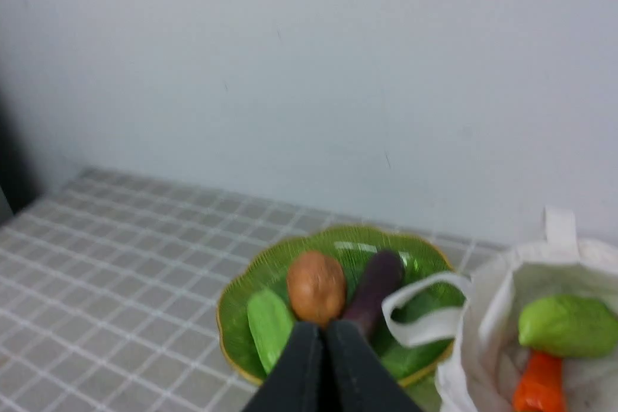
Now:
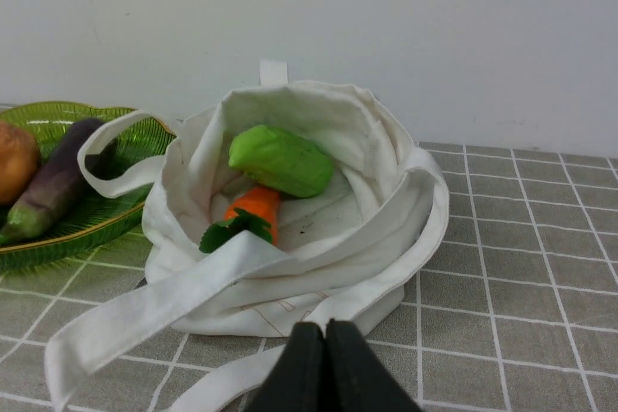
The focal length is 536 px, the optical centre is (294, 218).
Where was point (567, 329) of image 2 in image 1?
out of view
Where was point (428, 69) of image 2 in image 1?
out of view
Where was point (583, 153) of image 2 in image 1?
out of view
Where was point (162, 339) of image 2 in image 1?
out of view
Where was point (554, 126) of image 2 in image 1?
out of view
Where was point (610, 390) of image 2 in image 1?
out of view
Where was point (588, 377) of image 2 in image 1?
out of view
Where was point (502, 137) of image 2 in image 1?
out of view
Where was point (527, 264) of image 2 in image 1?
out of view
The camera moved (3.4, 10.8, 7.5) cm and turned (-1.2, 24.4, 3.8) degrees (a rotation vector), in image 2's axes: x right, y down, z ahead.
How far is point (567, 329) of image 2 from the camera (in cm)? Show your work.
In image 1: out of view, so can't triangulate
Depth ≈ 36.3 cm
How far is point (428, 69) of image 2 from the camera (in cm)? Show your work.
In image 1: out of view, so can't triangulate
Depth ≈ 53.3 cm
